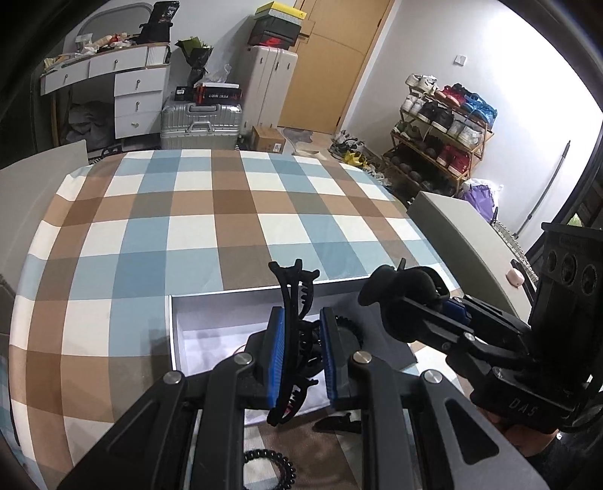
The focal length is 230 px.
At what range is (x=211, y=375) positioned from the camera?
0.218ft

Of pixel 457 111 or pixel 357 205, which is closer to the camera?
pixel 357 205

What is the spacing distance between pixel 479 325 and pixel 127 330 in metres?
0.297

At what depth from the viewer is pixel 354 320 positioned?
229 millimetres

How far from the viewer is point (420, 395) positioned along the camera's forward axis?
0.061 m

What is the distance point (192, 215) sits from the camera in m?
0.291

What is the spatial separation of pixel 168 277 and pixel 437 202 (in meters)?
0.573

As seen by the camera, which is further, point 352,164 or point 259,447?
point 352,164

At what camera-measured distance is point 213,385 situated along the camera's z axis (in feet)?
0.205

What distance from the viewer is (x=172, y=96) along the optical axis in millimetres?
1008

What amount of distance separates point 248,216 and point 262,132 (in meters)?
1.237

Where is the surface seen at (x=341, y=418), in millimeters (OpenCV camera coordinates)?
(35, 142, 166)

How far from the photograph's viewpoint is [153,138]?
1154 mm

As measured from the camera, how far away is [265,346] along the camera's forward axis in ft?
0.277

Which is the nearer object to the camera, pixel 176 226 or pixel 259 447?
pixel 259 447

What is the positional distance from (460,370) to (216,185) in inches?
15.18

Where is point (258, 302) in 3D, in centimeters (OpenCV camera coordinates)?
(-3.5, 3.6, 18.5)
